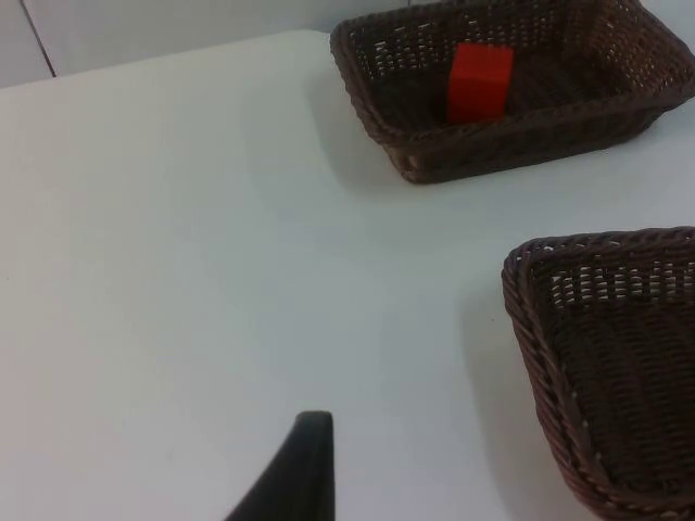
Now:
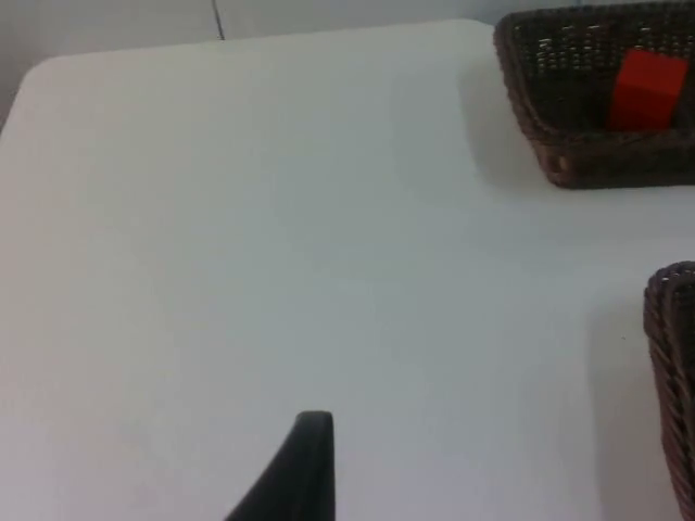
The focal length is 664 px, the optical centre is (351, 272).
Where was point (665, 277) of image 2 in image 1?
[518, 256]
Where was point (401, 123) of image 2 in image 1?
[253, 140]
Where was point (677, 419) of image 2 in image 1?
[547, 390]
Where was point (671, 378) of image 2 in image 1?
[537, 352]
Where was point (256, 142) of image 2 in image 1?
[104, 178]
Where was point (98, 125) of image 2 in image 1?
out of view
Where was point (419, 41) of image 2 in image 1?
[261, 56]
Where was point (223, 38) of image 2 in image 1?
[54, 75]
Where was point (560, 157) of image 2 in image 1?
[409, 156]
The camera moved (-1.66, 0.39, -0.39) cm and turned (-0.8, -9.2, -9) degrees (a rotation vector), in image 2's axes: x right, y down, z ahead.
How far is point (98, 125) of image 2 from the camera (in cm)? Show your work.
In image 1: out of view, so can't triangulate
Depth ≈ 65.6 cm
